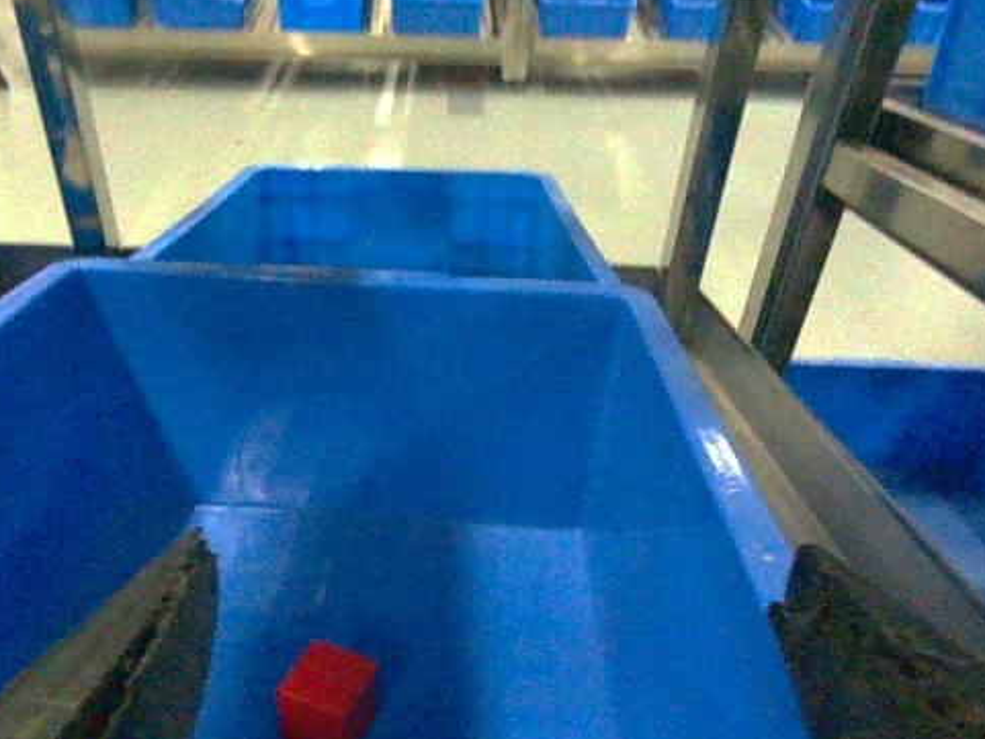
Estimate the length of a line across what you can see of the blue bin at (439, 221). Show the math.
True span ≈ 32.8 cm
Edge pixels: (199, 210), (582, 229)
Span in the image = √((582 − 199)² + (229 − 210)²) = 383 px
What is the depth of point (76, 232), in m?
0.890
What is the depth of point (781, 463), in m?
0.682
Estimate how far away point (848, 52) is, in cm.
74.0
